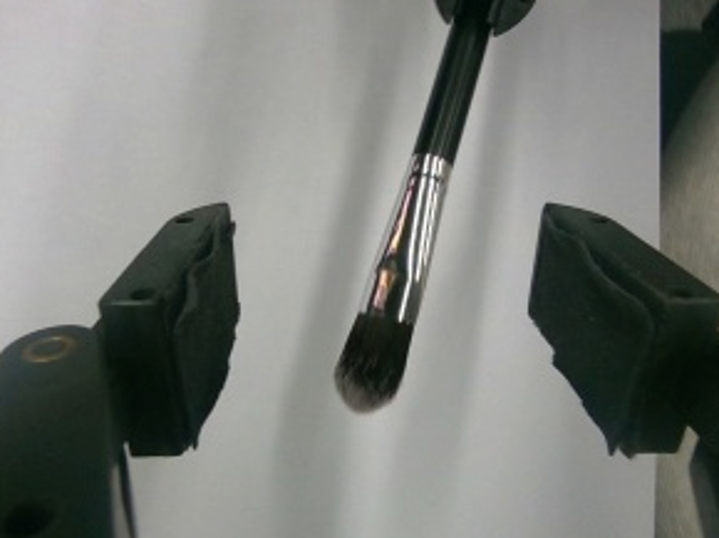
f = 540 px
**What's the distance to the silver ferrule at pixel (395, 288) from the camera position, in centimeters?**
12.7 cm

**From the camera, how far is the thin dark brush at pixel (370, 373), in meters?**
0.119 m

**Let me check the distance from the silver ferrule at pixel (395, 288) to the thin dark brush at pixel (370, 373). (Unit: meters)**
0.021 m

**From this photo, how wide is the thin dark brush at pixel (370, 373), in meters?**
0.014 m

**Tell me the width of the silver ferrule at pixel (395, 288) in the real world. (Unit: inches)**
0.5 in

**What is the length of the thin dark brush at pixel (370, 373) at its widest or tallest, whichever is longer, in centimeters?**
2.2 cm

